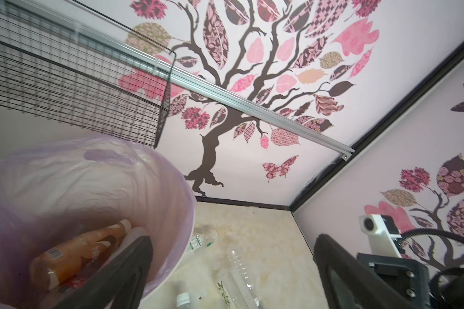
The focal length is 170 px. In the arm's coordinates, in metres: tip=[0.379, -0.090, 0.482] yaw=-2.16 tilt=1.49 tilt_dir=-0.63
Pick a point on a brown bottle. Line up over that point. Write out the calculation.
Brown bottle: at (66, 258)
Where the gripper would land: below the picture
Error right in the picture ≈ -0.150 m
Error up in the picture ≈ 0.110 m
Picture right, in the arm's axes = (cos(yaw), sin(yaw)) = (cos(-2.16), sin(-2.16)) = (-0.556, -0.831)
Picture up, in the arm's axes = (-sin(yaw), cos(yaw)) = (0.831, -0.556)
Move = error right * picture right + error up * picture up = -0.150 * (-0.556, -0.831) + 0.110 * (0.831, -0.556) = (0.175, 0.063) m
Target = tip + move = (0.379, -0.090) + (0.175, 0.063) = (0.554, -0.027) m
Length of the move = sqrt(0.175^2 + 0.063^2) = 0.186 m
Lined up before the move (within 0.02 m)? 0.186 >= 0.02, so no
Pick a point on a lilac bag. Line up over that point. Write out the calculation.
Lilac bag: at (59, 190)
Where the gripper would land: below the picture
Error right in the picture ≈ -0.213 m
Error up in the picture ≈ 0.181 m
Picture right, in the arm's axes = (cos(yaw), sin(yaw)) = (cos(-2.16), sin(-2.16)) = (-0.556, -0.831)
Picture up, in the arm's axes = (-sin(yaw), cos(yaw)) = (0.831, -0.556)
Move = error right * picture right + error up * picture up = -0.213 * (-0.556, -0.831) + 0.181 * (0.831, -0.556) = (0.269, 0.076) m
Target = tip + move = (0.379, -0.090) + (0.269, 0.076) = (0.648, -0.014) m
Length of the move = sqrt(0.269^2 + 0.076^2) = 0.280 m
Lined up before the move (within 0.02 m)? 0.280 >= 0.02, so no
